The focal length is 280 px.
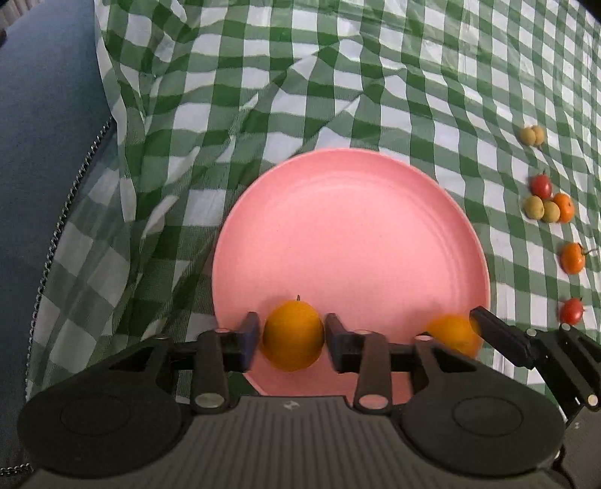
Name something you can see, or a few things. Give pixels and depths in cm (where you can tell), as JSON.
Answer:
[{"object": "pink plate", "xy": [349, 225], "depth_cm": 20.0}, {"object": "blue cushion", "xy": [41, 150]}, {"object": "orange", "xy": [293, 335], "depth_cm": 13.2}]

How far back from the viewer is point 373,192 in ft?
0.683

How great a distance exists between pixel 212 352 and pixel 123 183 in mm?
150

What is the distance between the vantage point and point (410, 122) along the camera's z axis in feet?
0.821

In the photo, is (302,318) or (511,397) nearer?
(511,397)

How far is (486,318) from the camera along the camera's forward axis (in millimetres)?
137

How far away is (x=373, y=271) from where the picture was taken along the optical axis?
0.192 metres

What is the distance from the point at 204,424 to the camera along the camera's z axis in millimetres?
50

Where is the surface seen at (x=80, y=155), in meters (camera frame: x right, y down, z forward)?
(-0.167, -0.075, 0.163)

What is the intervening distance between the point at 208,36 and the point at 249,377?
0.343 metres

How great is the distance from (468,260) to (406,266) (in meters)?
0.053

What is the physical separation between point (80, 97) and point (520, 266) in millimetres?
412

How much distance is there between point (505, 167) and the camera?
0.818ft

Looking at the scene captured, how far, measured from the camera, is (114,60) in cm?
14.4

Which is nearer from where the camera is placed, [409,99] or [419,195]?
[419,195]

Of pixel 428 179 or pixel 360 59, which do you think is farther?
pixel 360 59

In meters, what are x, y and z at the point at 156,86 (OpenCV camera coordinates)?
(-0.140, -0.169, 0.224)

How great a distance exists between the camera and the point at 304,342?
0.132m
